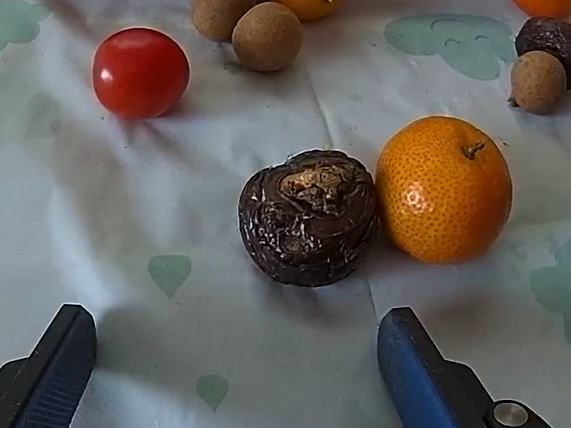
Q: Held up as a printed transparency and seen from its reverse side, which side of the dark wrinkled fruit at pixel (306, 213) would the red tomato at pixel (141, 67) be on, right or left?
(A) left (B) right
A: (B) right
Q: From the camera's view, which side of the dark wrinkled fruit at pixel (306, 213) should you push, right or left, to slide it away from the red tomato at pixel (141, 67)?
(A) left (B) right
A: (A) left
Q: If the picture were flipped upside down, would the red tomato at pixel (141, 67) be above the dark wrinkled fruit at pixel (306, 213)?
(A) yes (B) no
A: (B) no
